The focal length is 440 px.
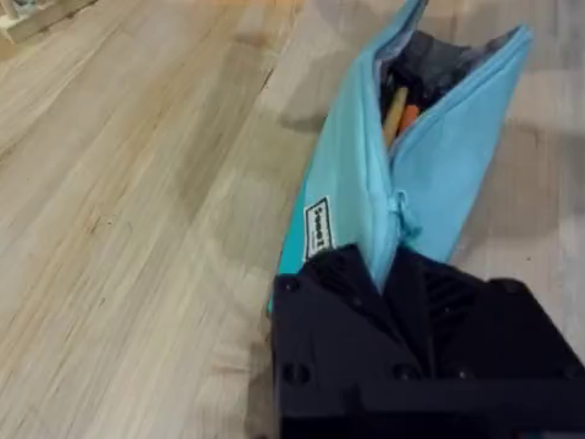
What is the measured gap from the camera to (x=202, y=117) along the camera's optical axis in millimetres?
325

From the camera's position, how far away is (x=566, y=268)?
291 millimetres

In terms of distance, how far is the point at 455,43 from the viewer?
1.315ft

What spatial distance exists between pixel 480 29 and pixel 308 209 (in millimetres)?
304

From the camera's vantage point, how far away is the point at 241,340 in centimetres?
24.3

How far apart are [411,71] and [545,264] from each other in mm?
152

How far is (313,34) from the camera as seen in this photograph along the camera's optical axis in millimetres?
387

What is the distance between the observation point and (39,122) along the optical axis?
0.306m

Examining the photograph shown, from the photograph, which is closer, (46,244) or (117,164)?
(46,244)

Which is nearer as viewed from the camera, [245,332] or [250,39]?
[245,332]

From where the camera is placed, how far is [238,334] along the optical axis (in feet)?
0.803

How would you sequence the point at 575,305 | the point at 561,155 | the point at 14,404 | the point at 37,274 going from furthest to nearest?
the point at 561,155 → the point at 575,305 → the point at 37,274 → the point at 14,404

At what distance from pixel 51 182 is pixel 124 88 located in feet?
0.312

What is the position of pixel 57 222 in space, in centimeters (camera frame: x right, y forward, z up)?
(-14.6, 26.7, -0.2)

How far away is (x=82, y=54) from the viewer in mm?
346

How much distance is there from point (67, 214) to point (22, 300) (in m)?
0.059

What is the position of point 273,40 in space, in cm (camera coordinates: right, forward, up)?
(-1.6, 37.8, 15.1)
